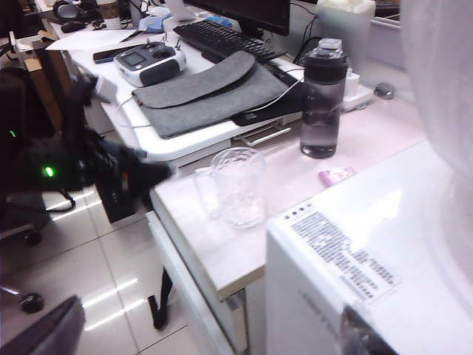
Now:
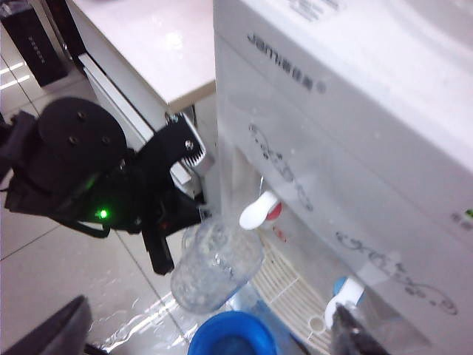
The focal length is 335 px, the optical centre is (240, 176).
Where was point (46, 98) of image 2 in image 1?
[112, 234]
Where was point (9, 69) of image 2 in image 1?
[86, 206]
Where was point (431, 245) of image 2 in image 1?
out of view
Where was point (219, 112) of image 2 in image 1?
[268, 329]
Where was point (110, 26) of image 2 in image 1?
[174, 204]
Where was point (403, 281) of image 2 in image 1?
out of view
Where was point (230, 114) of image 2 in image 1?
[280, 338]
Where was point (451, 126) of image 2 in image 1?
out of view
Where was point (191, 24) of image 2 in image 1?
[246, 204]
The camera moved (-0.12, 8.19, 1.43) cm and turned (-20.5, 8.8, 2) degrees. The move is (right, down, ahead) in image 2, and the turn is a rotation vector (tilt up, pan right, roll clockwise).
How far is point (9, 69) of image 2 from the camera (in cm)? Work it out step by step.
Same point in image 1: (86, 206)
Lens distortion: small
With the camera's turn undone = (86, 206) rotated by (20.5, -8.8, -2) degrees = (11, 88)
Disparity in y = 88 - 69 = 19 px
Pixels from centre = 88 - 176 = -88 px
Depth = (focal length * move down - pixels from centre * move ahead) / disparity = (335 * 8.19 - (-88) * 1.43) / 19 = (2743.65 - (-125.84)) / 19 = 2869.49 / 19 = 151.0 cm
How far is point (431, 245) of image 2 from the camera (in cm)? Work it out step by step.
Same point in image 1: out of view, so can't triangulate
Depth ≈ 18.3 cm
